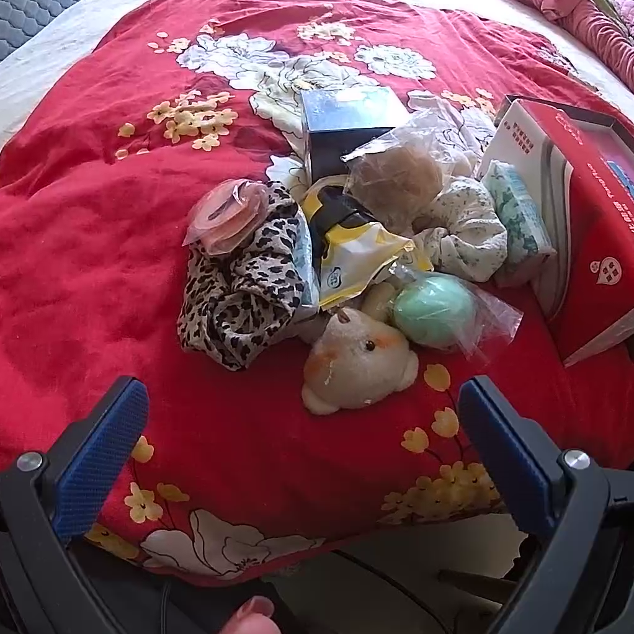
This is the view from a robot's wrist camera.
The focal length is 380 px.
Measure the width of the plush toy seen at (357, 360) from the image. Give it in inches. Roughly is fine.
~2 inches

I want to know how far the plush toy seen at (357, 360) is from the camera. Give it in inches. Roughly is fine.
~7 inches

